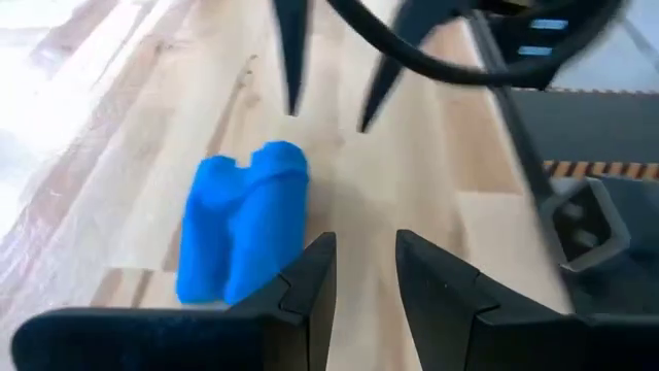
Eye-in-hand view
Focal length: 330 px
<question>Would the surface at (442,158) be farther from the viewpoint than the surface at (259,31)?</question>
<answer>No</answer>
<question>Would the surface at (520,122) be farther from the viewpoint than the surface at (77,278)?</question>
<answer>Yes</answer>
<question>Would the surface at (509,268) be farther from the viewpoint than the surface at (246,117)?</question>
<answer>No</answer>
<question>What's the camera depth reading for the surface at (16,273) (cm)?</question>
<answer>20.0 centimetres</answer>
<question>Can you measure the surface at (16,273) to the surface at (442,158) (cm)?</question>
<answer>29.4 centimetres</answer>
<question>What's the spatial distance between the surface at (520,122) and the surface at (246,117) (cm)?</question>
<answer>23.7 centimetres</answer>
